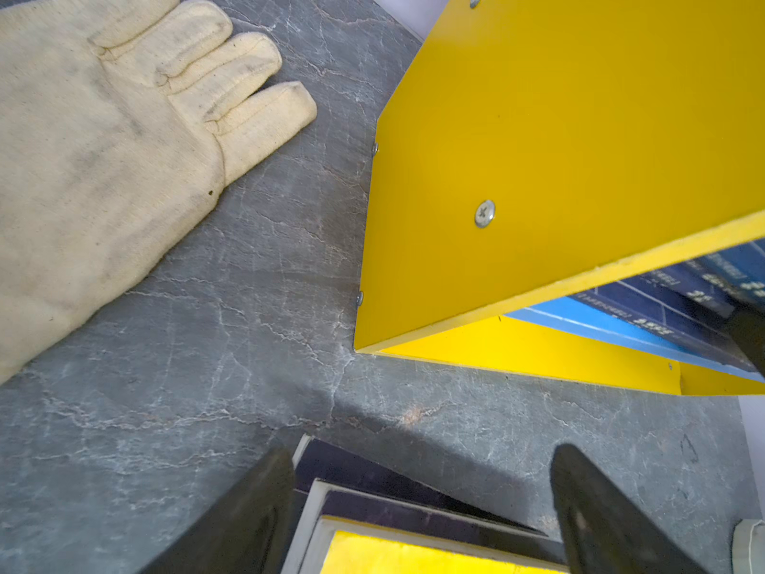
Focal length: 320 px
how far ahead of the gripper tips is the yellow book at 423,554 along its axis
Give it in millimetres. 18 mm
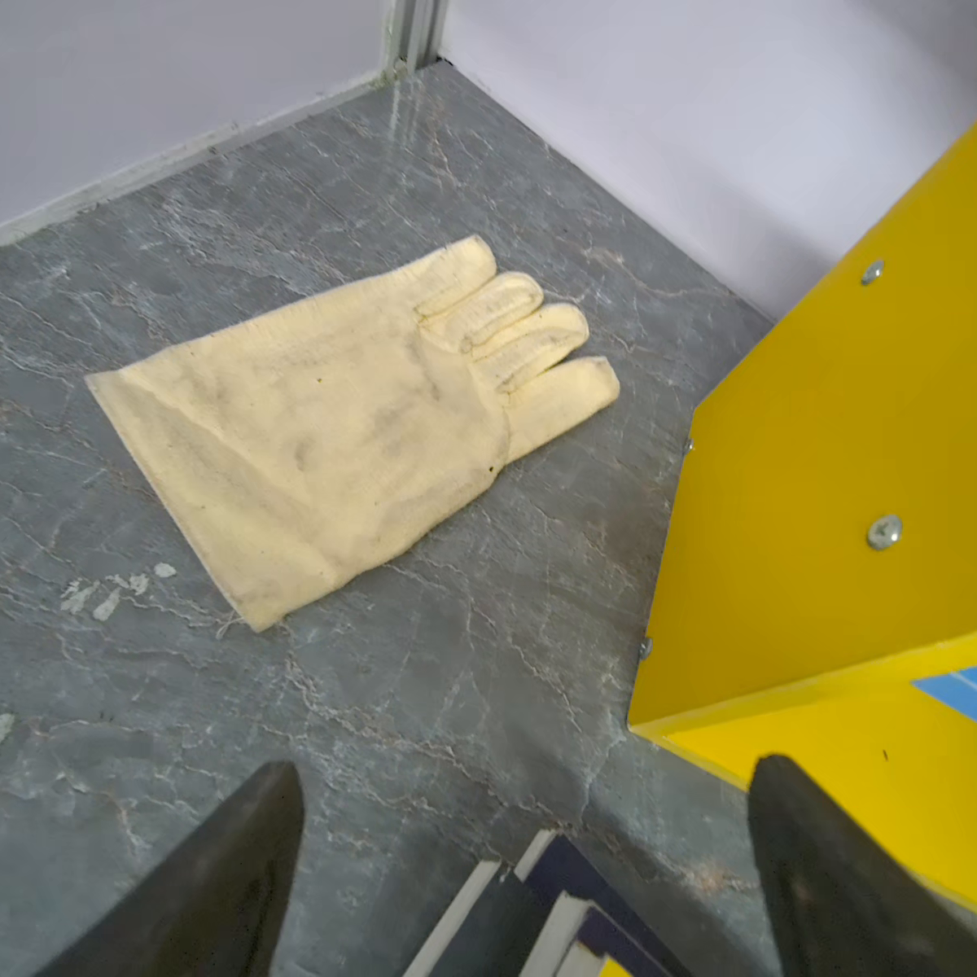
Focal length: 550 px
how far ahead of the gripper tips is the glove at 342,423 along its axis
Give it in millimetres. 190 mm
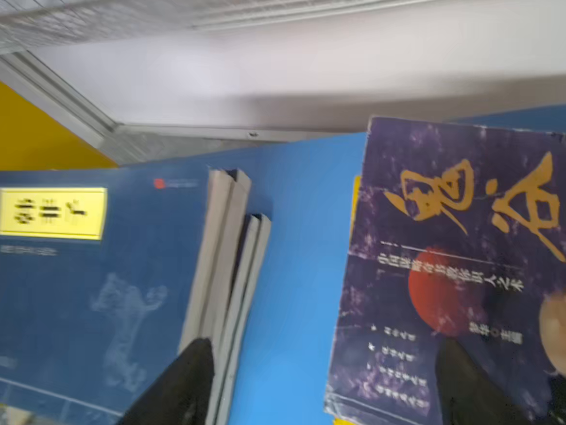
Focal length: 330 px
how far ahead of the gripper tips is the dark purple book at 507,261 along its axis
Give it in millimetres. 57 mm
